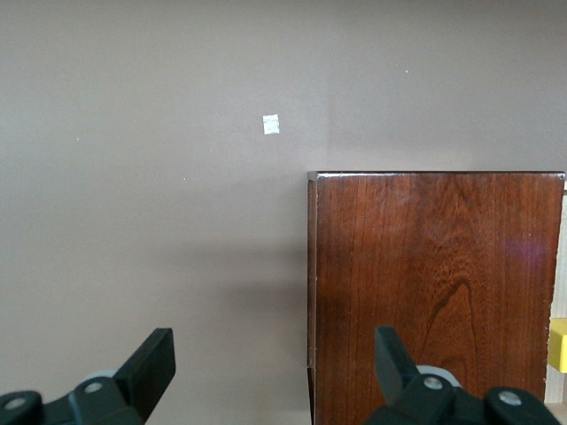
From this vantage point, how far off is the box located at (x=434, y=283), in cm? 36.4 cm
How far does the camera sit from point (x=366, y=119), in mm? 549 mm
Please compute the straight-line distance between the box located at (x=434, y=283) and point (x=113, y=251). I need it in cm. 49.8 cm
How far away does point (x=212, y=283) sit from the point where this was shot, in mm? 583 mm
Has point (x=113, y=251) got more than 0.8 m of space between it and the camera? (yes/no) no
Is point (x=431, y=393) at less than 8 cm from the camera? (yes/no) no
